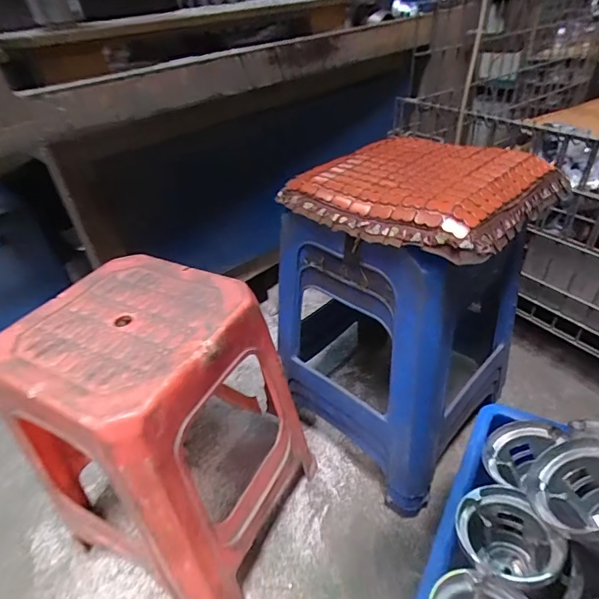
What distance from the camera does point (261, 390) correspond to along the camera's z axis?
0.947 metres

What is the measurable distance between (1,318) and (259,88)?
78.1cm

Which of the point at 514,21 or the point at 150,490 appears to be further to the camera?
the point at 514,21

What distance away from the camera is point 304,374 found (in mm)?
722

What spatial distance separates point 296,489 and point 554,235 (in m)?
0.694

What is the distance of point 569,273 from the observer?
31.92 inches

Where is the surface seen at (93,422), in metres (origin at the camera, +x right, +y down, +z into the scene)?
(-0.196, 0.117, 0.396)

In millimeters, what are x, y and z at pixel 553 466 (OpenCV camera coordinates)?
(250, 165, 412)

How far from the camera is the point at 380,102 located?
3.766ft

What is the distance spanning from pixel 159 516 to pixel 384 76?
1.086 metres

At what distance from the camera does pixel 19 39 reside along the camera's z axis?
0.531 m

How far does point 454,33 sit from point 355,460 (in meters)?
1.007

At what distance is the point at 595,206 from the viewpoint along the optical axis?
0.779 meters

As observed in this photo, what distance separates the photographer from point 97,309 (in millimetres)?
533

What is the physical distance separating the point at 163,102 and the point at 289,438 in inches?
22.33

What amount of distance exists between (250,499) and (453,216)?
468mm

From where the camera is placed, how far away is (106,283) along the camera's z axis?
575 mm

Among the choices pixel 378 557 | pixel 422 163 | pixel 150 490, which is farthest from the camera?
pixel 378 557

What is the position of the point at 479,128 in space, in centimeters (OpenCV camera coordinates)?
(38.8, -36.8, 89.8)

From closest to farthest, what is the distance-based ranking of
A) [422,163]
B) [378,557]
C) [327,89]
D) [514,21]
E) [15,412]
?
1. [15,412]
2. [422,163]
3. [378,557]
4. [327,89]
5. [514,21]

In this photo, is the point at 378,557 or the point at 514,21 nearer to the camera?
the point at 378,557

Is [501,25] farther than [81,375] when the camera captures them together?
Yes

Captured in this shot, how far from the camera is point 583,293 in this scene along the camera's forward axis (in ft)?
2.620
